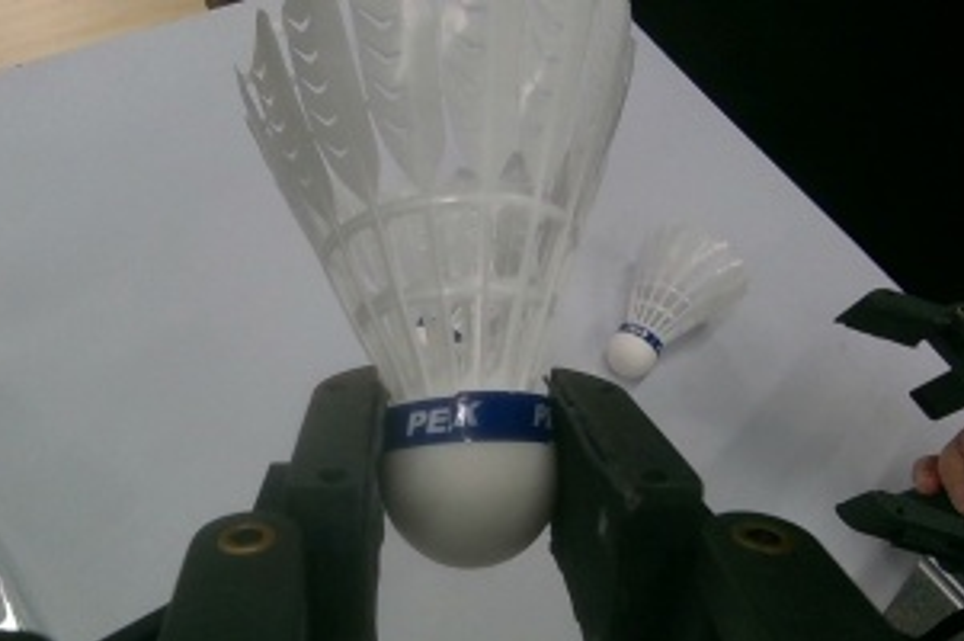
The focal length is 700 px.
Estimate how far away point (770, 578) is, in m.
0.065
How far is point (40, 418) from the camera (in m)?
0.289
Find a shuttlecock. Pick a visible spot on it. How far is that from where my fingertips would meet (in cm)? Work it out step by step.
Where the fingertips would meet: at (461, 424), depth ≈ 11.2 cm
Shuttlecock: at (686, 270), depth ≈ 36.4 cm
Forward = object depth - fingertip depth = 36.4 - 11.2 = 25.2 cm
Right of the fingertips ≈ 14.3 cm
Down from the fingertips ≈ -6.6 cm
Total distance = √(forward² + right² + down²) = √(25.2² + 14.3² + (-6.6)²) = 29.7 cm
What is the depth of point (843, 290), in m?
0.458
